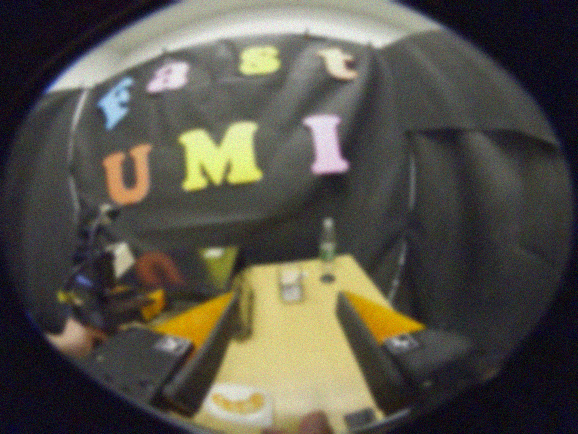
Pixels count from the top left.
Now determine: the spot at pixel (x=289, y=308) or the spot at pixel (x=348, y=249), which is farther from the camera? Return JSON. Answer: {"result": "spot at pixel (x=348, y=249)"}
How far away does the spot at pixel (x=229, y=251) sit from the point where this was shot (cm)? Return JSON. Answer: {"result_cm": 48.8}
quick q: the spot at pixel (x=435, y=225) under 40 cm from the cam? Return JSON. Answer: {"result": false}
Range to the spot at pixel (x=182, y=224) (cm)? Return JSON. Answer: {"result_cm": 76.1}
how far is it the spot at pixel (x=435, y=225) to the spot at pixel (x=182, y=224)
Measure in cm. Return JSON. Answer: {"result_cm": 113.9}
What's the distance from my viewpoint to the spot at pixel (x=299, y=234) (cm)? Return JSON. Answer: {"result_cm": 83.6}
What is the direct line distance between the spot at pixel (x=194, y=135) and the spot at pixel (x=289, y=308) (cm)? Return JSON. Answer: {"result_cm": 82.5}
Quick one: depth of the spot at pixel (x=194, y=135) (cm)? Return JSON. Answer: {"result_cm": 68.4}
